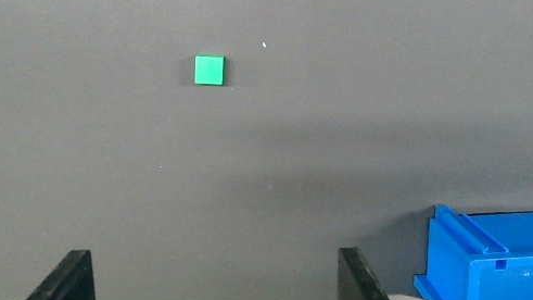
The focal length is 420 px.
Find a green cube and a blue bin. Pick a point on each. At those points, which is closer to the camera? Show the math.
Green cube: at (210, 64), depth ≈ 55.1 cm
Blue bin: at (511, 265), depth ≈ 48.9 cm
Compare the depths: 48.9 < 55.1
Answer: blue bin
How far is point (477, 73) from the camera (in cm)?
58.3
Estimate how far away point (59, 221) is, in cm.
61.1
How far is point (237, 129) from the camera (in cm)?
59.0
